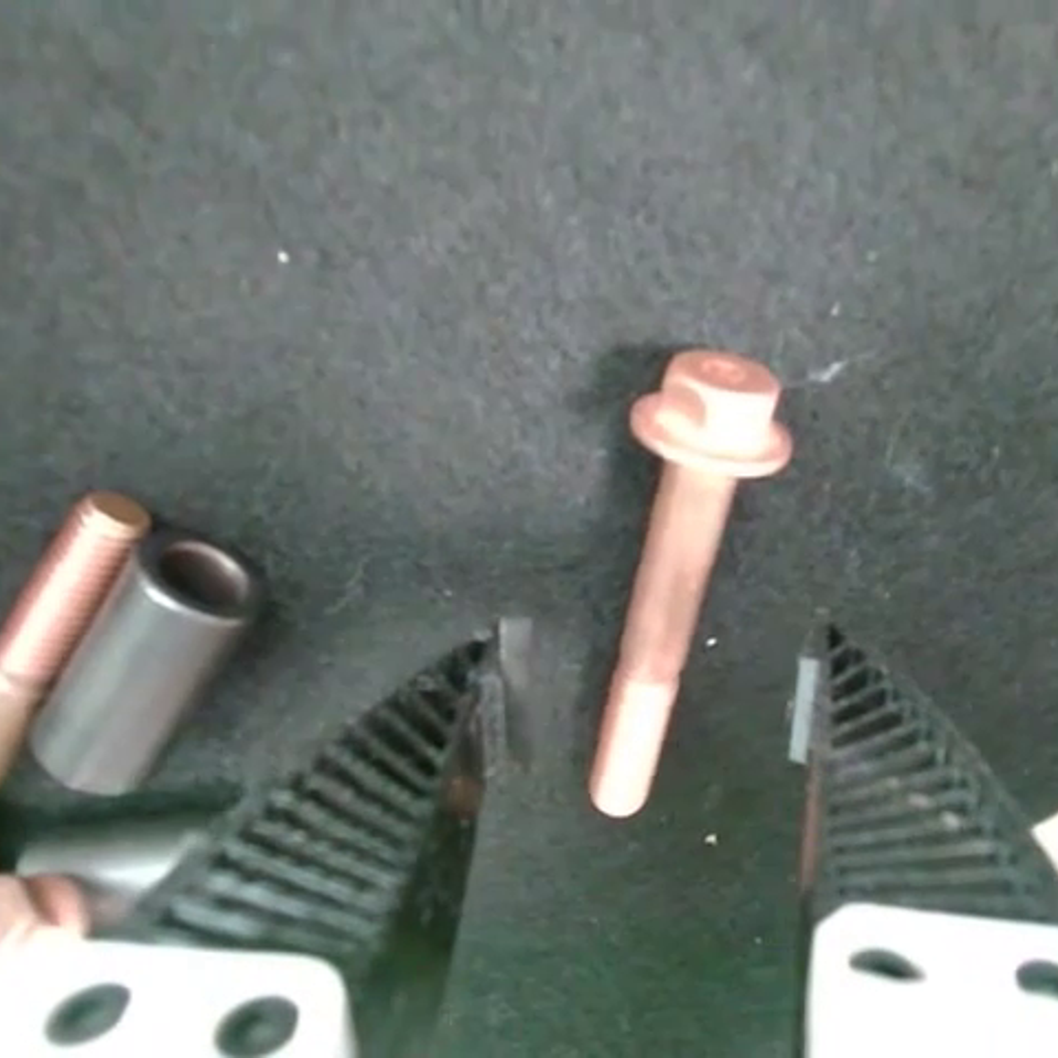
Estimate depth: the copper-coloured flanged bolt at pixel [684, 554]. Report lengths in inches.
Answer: 5 in
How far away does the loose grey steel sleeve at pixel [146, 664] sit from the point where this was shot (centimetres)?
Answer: 14 cm
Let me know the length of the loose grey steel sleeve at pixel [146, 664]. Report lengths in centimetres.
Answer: 4 cm
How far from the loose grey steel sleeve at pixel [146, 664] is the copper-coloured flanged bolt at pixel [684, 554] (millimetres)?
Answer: 75 mm
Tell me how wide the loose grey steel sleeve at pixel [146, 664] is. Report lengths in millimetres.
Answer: 17 mm
